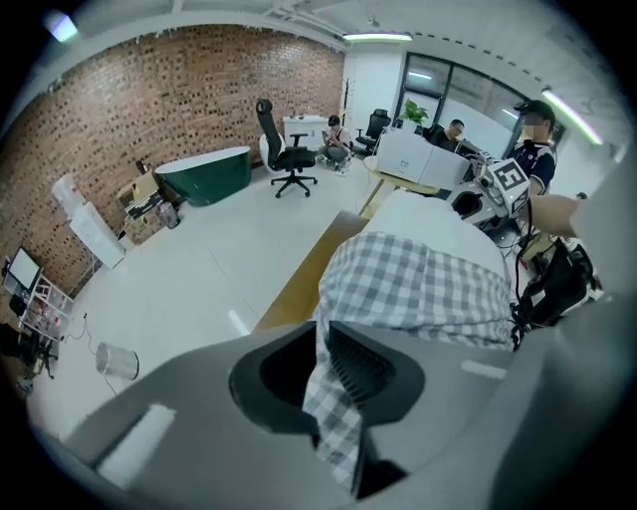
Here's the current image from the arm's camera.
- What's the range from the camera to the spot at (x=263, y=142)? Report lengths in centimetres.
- 207.1 cm
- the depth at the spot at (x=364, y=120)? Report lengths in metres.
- 3.028 m
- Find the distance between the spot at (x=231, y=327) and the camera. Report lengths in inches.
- 34.7 in
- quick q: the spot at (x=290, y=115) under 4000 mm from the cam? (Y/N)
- Y
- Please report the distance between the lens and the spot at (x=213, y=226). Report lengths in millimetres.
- 1472 mm
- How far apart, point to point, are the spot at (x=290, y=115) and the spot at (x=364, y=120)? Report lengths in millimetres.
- 1952 mm
